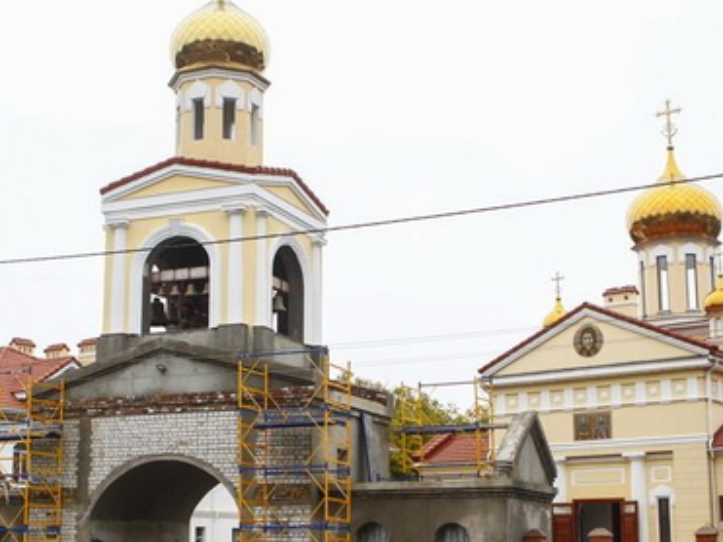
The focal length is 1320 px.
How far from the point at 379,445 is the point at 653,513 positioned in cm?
1671

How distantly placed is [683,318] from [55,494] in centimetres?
2886

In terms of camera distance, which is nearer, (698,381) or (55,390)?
(55,390)

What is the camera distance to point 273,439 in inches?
983

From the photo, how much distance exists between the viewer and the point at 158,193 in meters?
27.5

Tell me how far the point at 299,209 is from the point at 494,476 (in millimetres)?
7608

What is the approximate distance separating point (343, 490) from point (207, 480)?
4.83m

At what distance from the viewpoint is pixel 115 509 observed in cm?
2718

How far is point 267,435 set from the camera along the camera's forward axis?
24961mm

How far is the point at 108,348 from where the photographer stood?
27.5 meters

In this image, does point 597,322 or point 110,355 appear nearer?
point 110,355

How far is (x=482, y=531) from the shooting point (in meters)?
23.4

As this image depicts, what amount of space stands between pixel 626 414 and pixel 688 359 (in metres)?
2.70

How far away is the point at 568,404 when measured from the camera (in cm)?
4319

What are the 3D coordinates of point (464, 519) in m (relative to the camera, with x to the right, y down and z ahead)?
(1.85, 4.45, 23.65)

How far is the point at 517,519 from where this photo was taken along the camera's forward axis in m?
23.9

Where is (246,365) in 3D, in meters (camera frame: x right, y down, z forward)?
(-2.22, 1.82, 25.43)

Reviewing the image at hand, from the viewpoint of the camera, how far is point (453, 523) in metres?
23.7

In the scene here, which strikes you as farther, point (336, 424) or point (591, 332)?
point (591, 332)

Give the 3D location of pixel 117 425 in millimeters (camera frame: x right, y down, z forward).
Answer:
(-4881, 3103, 26329)

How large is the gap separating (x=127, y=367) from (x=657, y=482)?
20.5 m
